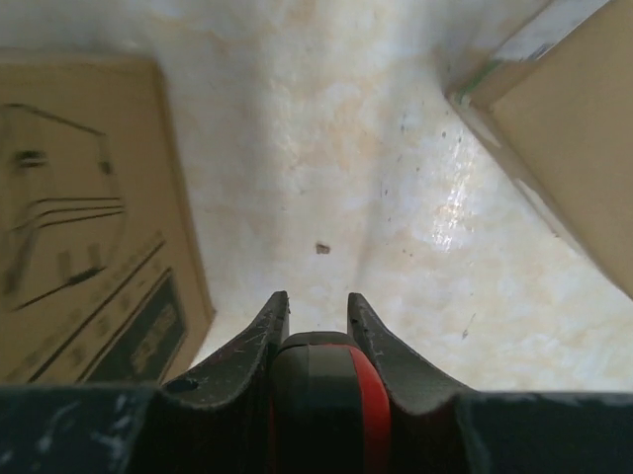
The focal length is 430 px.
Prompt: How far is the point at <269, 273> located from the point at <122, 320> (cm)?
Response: Around 12.1cm, point to point.

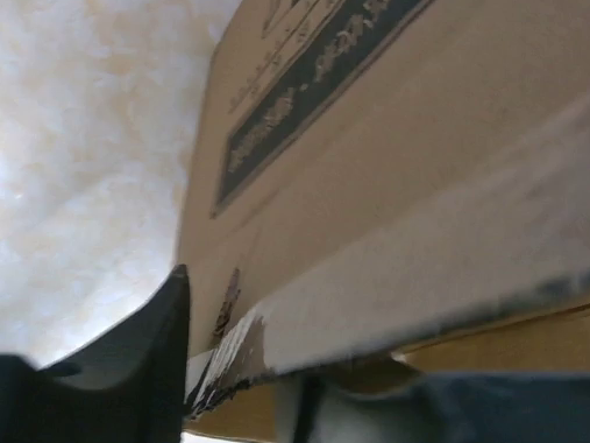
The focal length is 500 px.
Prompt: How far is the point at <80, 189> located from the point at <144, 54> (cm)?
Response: Around 9.6cm, point to point.

